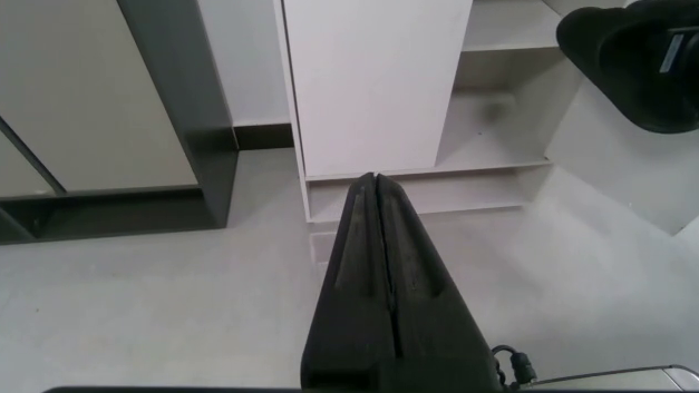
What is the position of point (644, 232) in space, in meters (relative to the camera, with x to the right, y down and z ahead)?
(0.577, 0.070, 0.710)

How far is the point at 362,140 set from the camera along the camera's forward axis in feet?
1.901

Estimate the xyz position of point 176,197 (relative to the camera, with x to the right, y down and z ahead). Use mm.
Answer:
(-346, 2, 724)

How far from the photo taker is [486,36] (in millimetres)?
567

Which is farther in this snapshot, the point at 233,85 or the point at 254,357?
the point at 233,85

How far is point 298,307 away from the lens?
60.2 centimetres

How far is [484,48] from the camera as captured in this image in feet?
1.804

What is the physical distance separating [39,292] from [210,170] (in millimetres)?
361

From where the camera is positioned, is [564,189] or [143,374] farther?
[564,189]

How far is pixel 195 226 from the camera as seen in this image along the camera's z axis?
695 millimetres

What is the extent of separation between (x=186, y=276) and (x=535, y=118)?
70.0cm

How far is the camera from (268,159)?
846 mm

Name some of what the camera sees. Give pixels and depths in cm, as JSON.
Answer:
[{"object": "floor", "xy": [157, 286], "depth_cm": 62.7}]

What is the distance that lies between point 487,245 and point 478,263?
4.6cm

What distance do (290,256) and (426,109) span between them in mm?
350

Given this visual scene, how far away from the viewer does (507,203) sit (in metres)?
0.722

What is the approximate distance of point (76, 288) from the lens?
624mm

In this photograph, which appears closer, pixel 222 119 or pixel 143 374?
pixel 143 374
